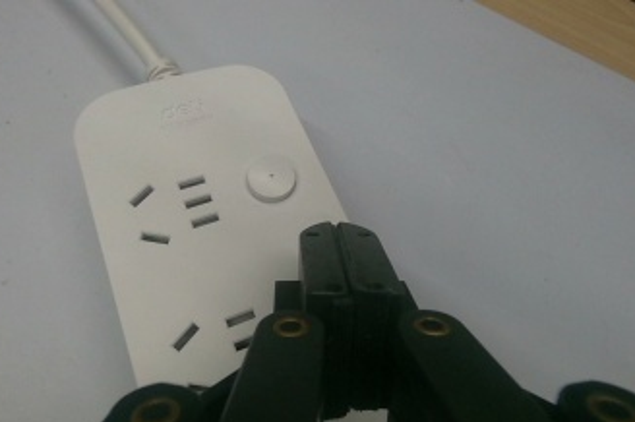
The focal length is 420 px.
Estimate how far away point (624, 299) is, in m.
0.157
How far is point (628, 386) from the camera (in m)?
0.144
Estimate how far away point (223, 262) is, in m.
0.110
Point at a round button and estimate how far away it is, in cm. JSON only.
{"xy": [272, 180], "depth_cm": 12.0}
